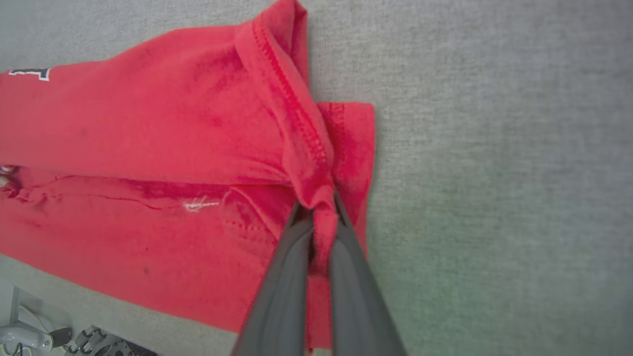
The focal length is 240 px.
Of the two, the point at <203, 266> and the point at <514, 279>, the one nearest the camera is the point at <514, 279>.
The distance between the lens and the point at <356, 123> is 4 in.
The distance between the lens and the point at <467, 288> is 4 in.
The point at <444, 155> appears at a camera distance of 4 in.
